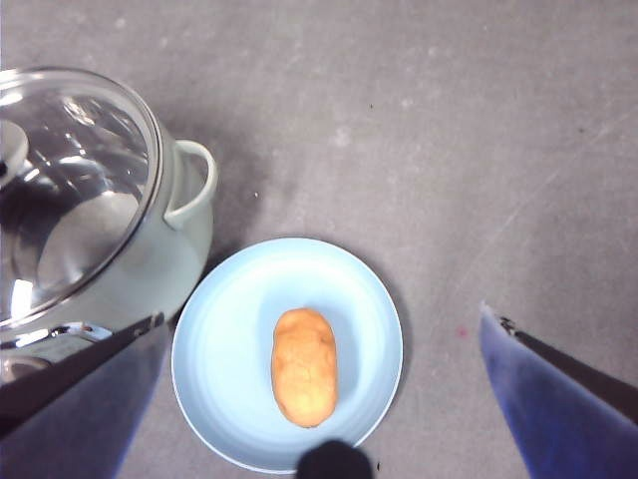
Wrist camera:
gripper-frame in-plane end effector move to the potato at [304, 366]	Left: 0.02 metres, down: 0.15 metres.
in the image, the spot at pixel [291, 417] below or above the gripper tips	Below.
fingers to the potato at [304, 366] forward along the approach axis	0.17 metres.
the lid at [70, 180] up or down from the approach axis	Down.
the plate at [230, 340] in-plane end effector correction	Left: 0.09 metres, down: 0.17 metres.
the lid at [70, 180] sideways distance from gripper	Left: 0.26 metres.
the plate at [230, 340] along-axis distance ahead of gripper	0.24 metres.
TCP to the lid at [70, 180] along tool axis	0.33 metres.
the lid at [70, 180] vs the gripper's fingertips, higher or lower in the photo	Higher.
